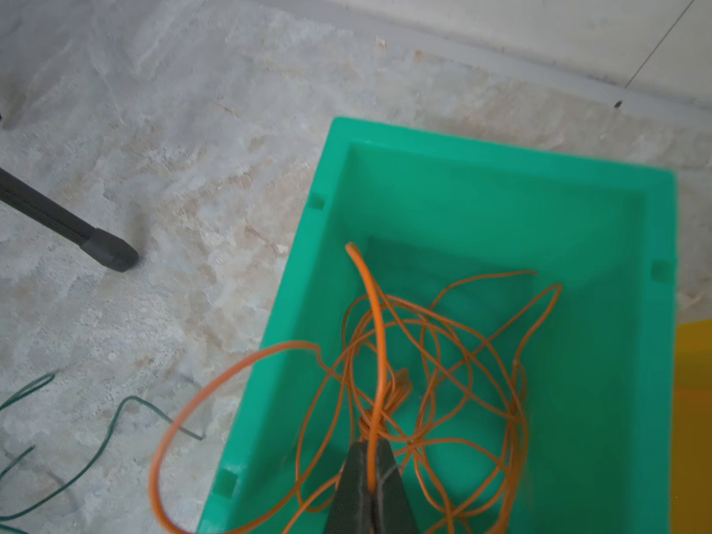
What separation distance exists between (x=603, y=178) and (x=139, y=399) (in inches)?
10.03

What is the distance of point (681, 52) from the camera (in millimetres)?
183

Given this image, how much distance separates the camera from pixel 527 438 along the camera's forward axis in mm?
134

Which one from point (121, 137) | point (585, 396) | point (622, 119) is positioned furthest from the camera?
point (121, 137)

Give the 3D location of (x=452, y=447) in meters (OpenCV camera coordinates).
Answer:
(0.050, 0.087, 0.148)

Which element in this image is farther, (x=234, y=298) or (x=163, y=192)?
(x=163, y=192)

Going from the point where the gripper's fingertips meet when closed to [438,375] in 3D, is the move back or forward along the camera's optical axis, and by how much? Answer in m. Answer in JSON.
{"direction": "forward", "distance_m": 0.065}

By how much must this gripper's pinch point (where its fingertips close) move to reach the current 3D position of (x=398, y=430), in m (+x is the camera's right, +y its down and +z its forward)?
(0.018, 0.024, 0.058)

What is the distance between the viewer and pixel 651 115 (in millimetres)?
202

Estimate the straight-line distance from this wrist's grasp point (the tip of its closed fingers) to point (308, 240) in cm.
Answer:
7.0

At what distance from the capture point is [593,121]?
0.643ft

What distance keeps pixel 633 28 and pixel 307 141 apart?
0.217m

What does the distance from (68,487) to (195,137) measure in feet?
0.744

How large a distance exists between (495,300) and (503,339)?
0.067ft

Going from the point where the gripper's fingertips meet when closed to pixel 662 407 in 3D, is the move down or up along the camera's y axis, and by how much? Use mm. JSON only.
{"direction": "up", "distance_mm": 19}

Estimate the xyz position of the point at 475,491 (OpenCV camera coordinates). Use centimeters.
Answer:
(5.8, 10.3, 13.9)

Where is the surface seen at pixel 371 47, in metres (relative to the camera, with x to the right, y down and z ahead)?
(0.013, -0.160, 0.243)

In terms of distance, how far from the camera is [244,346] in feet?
0.608

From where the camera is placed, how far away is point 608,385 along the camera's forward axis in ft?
0.298

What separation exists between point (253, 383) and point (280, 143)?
0.177m

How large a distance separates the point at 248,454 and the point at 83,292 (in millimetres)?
199

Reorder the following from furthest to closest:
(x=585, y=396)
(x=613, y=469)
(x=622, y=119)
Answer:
(x=622, y=119) > (x=585, y=396) > (x=613, y=469)

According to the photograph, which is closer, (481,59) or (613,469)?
(613,469)

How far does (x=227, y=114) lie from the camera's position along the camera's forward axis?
0.242 m

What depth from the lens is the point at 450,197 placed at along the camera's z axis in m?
0.129

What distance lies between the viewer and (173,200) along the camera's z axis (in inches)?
8.85

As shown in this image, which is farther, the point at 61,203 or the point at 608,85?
the point at 61,203
